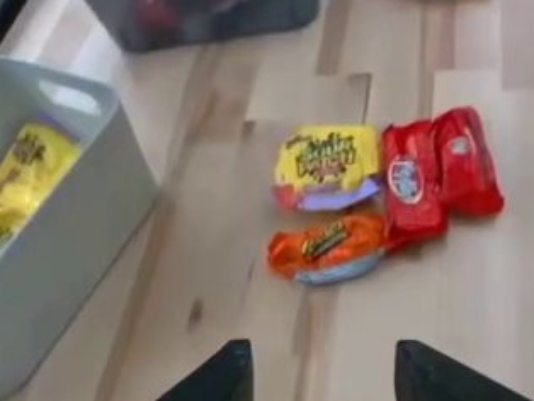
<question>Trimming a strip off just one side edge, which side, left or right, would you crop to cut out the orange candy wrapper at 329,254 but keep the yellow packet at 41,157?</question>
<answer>right</answer>
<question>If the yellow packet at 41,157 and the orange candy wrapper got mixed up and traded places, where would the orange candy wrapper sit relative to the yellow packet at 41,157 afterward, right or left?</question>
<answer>left</answer>
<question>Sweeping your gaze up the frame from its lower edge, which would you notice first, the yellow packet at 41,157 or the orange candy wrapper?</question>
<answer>the orange candy wrapper</answer>
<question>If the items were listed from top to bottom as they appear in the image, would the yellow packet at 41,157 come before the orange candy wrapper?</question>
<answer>yes</answer>
